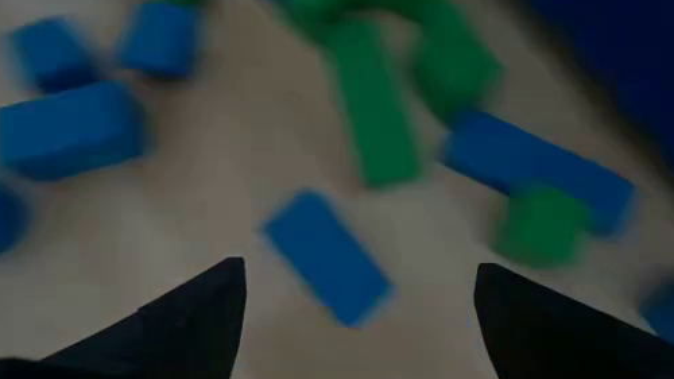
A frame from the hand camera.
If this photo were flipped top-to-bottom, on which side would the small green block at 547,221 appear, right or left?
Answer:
right
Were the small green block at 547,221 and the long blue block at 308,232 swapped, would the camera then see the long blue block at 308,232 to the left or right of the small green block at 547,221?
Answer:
right
